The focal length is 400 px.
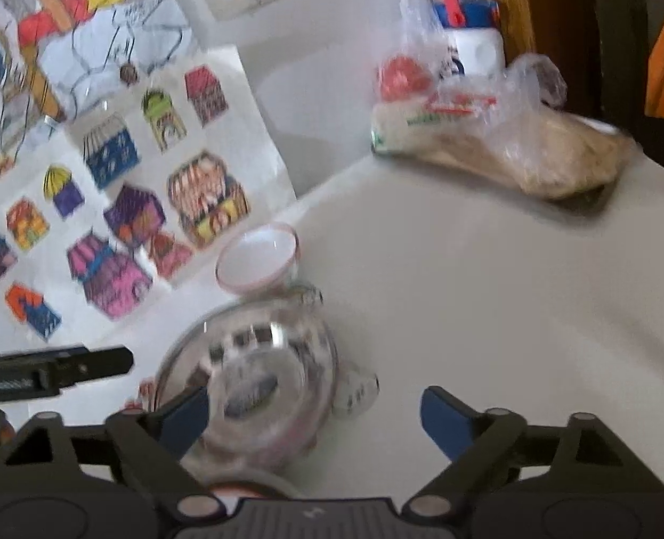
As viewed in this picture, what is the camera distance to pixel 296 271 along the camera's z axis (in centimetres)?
40.6

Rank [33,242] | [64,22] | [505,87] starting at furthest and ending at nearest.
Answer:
[505,87] > [33,242] > [64,22]

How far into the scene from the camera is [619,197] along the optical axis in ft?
1.073

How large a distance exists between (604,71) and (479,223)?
0.512 metres

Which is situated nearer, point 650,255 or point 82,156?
point 650,255

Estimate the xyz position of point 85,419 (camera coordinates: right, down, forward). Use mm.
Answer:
(-266, 159, 344)

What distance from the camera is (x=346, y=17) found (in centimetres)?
42.2

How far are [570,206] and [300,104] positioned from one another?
32.5 cm

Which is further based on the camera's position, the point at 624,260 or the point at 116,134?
the point at 116,134

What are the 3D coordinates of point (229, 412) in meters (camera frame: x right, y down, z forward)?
(-0.082, 0.115, 0.297)

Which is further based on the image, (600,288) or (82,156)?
(82,156)

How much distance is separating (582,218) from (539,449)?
0.331 meters

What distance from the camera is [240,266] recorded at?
1.299 feet

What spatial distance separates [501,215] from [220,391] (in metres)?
0.310

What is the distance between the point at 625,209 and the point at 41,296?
0.632 meters

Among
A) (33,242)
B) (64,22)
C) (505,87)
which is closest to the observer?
(64,22)

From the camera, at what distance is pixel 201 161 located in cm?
41.3

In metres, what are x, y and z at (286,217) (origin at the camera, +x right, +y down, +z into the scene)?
(-0.055, -0.064, 0.479)

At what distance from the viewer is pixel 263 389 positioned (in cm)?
30.4

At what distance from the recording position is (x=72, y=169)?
1.072 feet

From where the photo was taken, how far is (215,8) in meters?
0.337

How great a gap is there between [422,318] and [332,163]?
27.6cm

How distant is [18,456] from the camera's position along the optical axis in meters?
0.057
